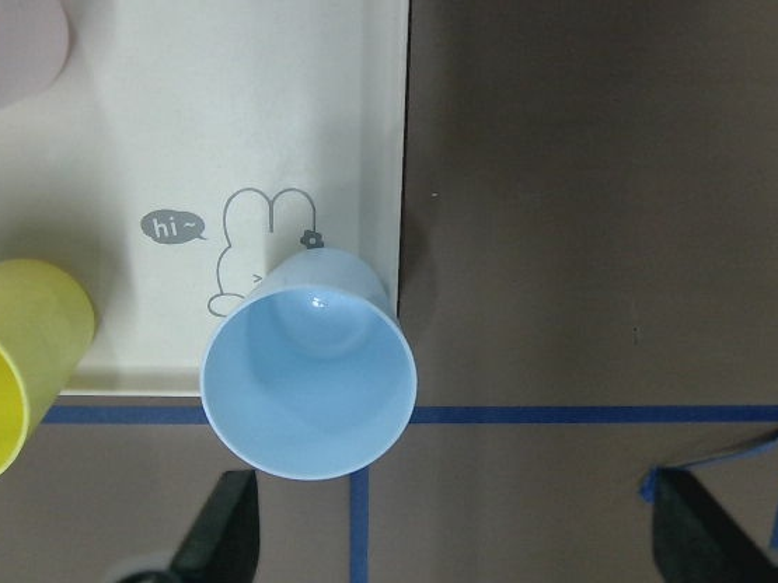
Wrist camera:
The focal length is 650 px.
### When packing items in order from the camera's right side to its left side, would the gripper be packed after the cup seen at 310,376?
no

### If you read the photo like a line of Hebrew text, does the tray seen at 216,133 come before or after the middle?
after

